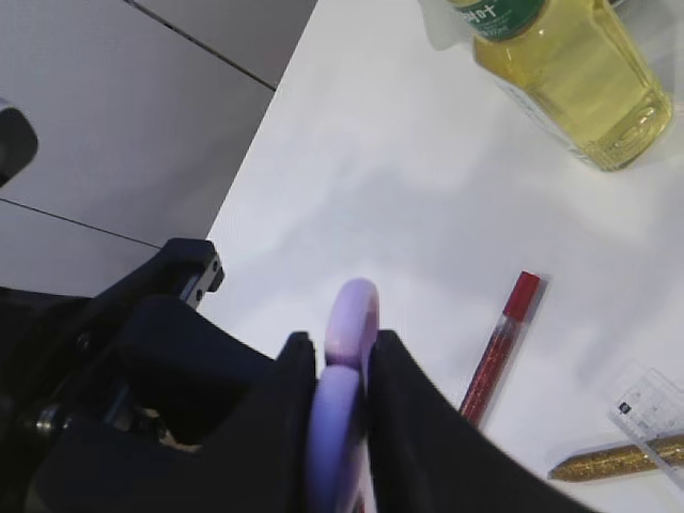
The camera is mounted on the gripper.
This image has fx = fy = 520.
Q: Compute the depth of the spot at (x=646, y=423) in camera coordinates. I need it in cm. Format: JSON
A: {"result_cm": 29.4}
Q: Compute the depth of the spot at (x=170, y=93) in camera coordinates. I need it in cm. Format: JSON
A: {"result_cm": 105.2}
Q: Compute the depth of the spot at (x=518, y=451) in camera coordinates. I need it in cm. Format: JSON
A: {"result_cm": 34.1}
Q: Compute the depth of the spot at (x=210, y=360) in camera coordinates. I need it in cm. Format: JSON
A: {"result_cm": 14.6}
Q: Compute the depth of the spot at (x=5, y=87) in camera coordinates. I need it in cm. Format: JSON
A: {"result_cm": 89.8}
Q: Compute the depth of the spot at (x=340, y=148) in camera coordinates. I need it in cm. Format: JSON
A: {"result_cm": 58.4}
